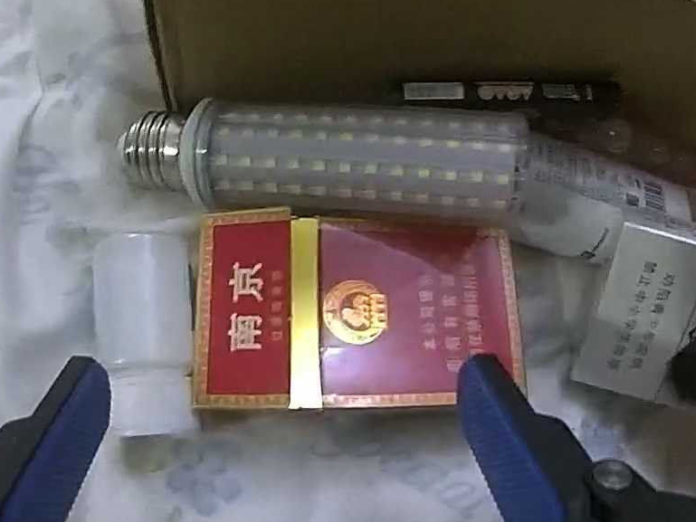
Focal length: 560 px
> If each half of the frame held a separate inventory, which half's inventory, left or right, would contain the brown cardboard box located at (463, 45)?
Right
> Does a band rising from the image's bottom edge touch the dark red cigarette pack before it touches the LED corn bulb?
Yes
